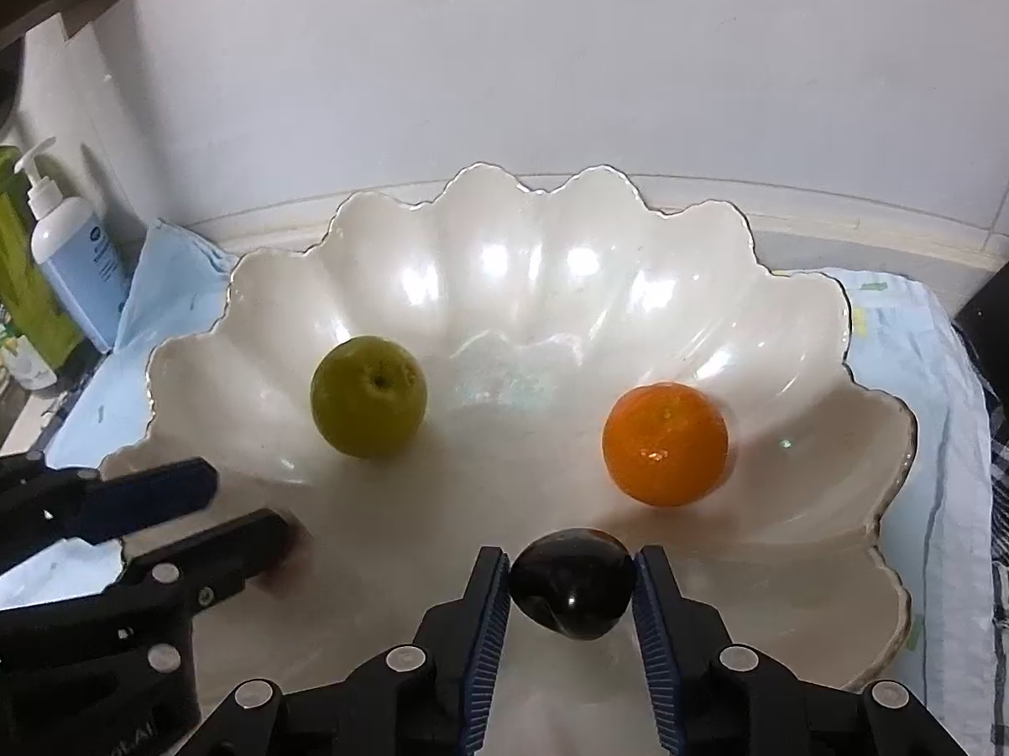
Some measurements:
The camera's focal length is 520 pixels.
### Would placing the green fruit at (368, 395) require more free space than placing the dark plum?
yes

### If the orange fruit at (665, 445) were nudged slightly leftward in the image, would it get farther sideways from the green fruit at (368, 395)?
no

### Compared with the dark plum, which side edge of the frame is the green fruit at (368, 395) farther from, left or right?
right

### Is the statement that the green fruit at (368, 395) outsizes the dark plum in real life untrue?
no

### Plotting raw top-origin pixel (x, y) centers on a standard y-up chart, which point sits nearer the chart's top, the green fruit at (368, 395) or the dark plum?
the dark plum

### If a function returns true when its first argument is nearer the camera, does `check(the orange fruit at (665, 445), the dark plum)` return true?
no

